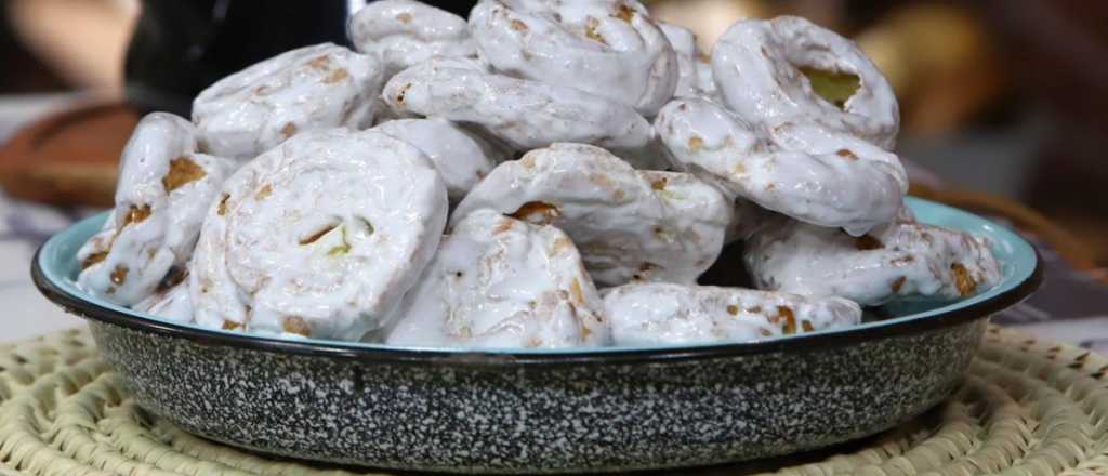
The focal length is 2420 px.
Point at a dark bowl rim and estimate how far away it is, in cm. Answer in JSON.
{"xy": [527, 361], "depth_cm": 63.8}
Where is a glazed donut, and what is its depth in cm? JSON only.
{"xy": [611, 212], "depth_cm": 69.8}
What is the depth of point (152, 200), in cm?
74.4
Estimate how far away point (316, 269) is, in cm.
68.1
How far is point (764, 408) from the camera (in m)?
0.671
